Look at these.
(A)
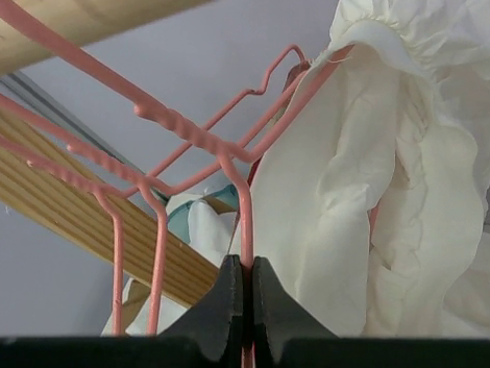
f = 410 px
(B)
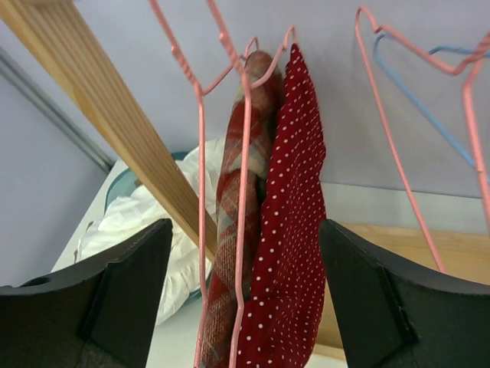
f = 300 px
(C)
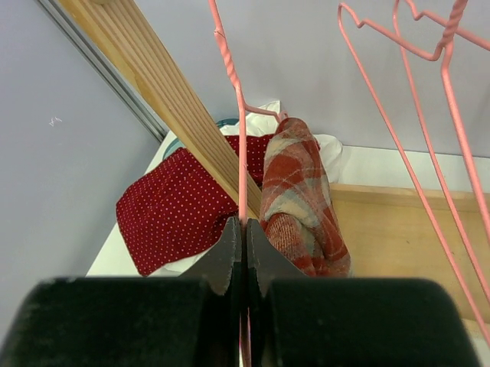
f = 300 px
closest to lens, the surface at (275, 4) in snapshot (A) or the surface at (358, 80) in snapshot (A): the surface at (358, 80) in snapshot (A)
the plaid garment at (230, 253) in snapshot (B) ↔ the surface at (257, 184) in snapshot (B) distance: 78 mm
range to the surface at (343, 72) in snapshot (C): 547 mm
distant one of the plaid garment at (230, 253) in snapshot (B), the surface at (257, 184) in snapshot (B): the surface at (257, 184) in snapshot (B)
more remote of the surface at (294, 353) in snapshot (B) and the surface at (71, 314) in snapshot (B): the surface at (294, 353) in snapshot (B)
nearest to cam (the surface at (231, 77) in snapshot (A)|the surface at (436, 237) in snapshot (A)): the surface at (436, 237) in snapshot (A)
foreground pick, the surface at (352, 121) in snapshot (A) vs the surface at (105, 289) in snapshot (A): the surface at (352, 121) in snapshot (A)
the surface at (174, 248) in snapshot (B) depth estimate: 533 mm
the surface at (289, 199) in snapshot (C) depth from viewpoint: 271 mm
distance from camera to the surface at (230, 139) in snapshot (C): 628 mm
